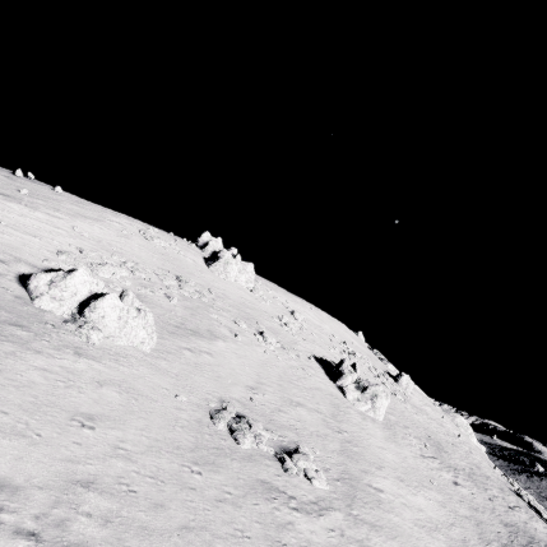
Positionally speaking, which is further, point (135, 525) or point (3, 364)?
point (3, 364)

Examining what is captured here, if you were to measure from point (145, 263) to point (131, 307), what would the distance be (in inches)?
612

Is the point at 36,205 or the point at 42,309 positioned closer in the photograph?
the point at 42,309

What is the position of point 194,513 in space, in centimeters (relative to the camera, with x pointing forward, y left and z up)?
(1339, 264, -811)

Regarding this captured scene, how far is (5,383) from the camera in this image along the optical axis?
14.8 metres

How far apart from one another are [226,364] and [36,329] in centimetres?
1210

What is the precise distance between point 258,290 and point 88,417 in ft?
120

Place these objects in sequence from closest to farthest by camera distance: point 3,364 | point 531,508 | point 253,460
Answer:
point 3,364 → point 253,460 → point 531,508

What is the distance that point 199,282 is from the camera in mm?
42035

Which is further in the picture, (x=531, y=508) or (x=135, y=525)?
(x=531, y=508)

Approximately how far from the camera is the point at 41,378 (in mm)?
16159

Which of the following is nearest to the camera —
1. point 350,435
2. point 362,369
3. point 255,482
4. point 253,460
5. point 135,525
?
point 135,525

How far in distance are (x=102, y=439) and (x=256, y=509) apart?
6388mm

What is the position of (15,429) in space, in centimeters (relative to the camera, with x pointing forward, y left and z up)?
(1297, 809, -496)

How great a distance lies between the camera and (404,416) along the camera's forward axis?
4448 centimetres

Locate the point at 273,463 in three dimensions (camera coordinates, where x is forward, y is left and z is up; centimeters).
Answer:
(1930, -3, -929)

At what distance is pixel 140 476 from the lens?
13786 mm

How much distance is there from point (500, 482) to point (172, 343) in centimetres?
3687

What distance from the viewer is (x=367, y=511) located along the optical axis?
19918 millimetres

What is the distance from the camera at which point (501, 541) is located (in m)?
24.9

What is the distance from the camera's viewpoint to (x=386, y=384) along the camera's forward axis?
54183 mm

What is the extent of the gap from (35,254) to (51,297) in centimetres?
766

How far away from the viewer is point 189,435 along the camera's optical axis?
58.4ft
